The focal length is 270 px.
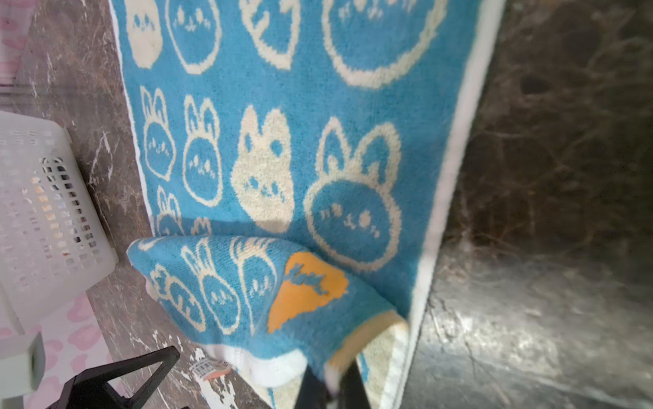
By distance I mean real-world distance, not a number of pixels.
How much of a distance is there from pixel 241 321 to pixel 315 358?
0.117 meters

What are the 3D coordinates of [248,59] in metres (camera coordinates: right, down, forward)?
(-0.040, -0.069, 0.139)

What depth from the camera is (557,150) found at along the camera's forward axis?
0.079 metres

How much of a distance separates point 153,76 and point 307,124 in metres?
0.144

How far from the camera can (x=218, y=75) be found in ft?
0.507

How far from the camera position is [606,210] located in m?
0.076

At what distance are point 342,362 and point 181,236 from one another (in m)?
0.200

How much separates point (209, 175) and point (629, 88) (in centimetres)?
19.5

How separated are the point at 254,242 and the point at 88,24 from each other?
0.821ft

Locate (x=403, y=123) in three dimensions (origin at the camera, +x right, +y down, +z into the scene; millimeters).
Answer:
(29, -28, 102)

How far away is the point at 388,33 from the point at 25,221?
0.405 m

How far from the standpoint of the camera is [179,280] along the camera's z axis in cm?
22.4

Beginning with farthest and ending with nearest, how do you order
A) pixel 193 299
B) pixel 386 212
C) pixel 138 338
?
pixel 138 338 > pixel 193 299 > pixel 386 212

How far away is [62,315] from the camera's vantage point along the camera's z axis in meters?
0.604

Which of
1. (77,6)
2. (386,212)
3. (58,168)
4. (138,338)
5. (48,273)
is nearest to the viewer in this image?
(386,212)

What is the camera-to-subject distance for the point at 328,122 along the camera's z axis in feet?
0.395

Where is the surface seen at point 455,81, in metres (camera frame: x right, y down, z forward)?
(0.043, -0.038, 0.089)

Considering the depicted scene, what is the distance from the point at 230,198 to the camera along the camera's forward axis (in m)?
0.176

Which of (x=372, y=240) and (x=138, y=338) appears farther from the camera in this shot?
(x=138, y=338)

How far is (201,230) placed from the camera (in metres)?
0.209

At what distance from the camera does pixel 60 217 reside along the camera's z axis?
0.320 m

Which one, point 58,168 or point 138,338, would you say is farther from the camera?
point 138,338

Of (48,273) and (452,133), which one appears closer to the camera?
(452,133)
